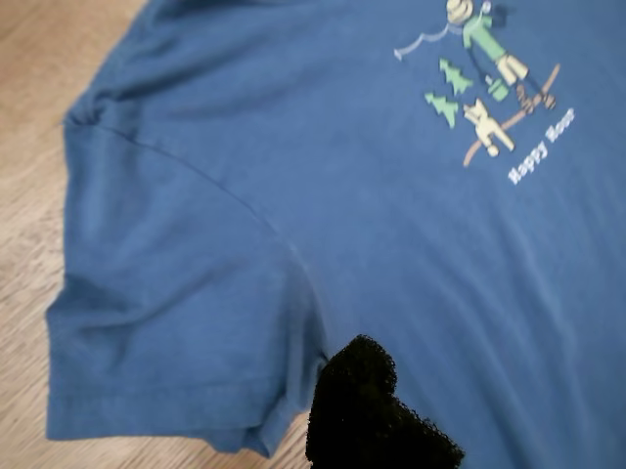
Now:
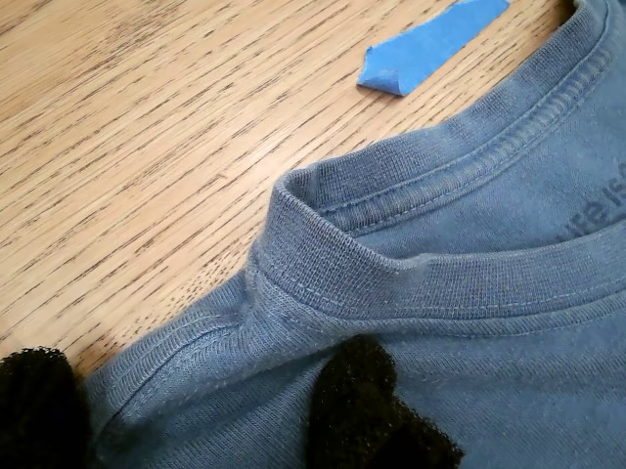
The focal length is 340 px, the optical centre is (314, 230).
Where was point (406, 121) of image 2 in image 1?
out of view
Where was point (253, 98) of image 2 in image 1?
out of view
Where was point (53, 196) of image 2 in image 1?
out of view
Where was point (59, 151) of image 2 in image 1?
out of view
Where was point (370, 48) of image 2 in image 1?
out of view
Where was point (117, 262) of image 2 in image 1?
out of view
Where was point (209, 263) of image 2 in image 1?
out of view
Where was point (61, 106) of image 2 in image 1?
out of view
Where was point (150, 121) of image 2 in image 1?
out of view
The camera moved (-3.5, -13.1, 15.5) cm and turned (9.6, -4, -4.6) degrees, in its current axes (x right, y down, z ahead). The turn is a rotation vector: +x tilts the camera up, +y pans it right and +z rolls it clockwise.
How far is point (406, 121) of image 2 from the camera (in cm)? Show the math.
Match in image 1: out of view, so can't triangulate
Estimated depth ≈ 9.4 cm
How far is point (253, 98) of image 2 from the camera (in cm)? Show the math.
Match in image 1: out of view, so can't triangulate
Estimated depth ≈ 9.2 cm
